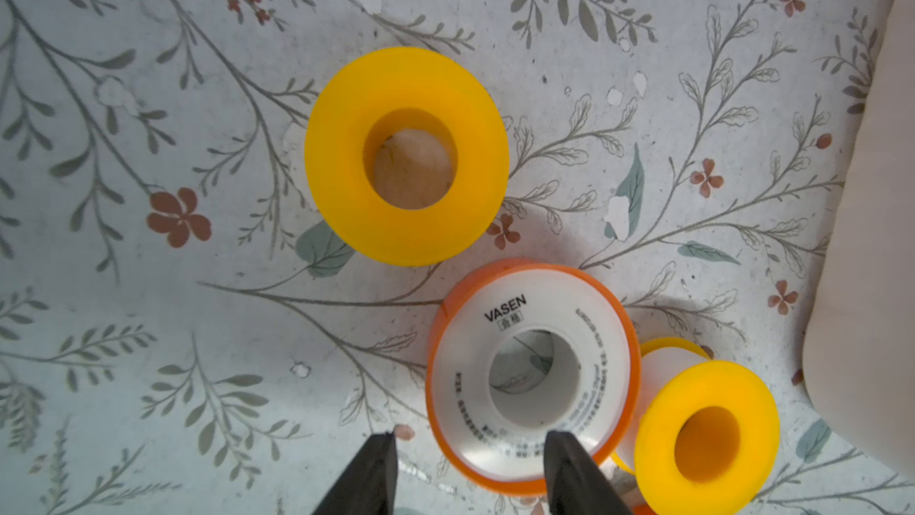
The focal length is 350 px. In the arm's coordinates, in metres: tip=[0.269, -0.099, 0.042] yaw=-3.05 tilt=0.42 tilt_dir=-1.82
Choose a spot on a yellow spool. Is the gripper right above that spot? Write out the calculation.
Yellow spool: at (401, 89)
Going straight down, the gripper lands at: (475, 427)
Offset right in the image ~ -0.021 m
Offset up in the image ~ 0.093 m
Image right, in the arm's axes = (cos(yaw), sin(yaw)) = (cos(-3.05), sin(-3.05)) = (-0.996, -0.091)
Image up, in the arm's axes = (-sin(yaw), cos(yaw)) = (0.091, -0.996)
Move = offset right * image right + offset up * image up = -0.021 * (-0.996, -0.091) + 0.093 * (0.091, -0.996) = (0.029, -0.091) m
New position = tip + move = (0.269, -0.099) + (0.029, -0.091) = (0.298, -0.190) m
Length of the move = sqrt(0.029**2 + (-0.091)**2) = 0.096 m
Lined up (within 0.02 m)? 0.096 >= 0.02, so no
